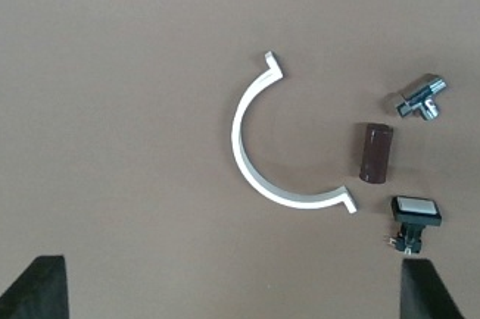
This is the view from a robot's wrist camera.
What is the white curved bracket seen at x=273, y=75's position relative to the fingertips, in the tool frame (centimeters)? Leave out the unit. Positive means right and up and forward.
(1.3, 2.3, 44.5)
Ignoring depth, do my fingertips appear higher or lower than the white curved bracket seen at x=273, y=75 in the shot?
lower
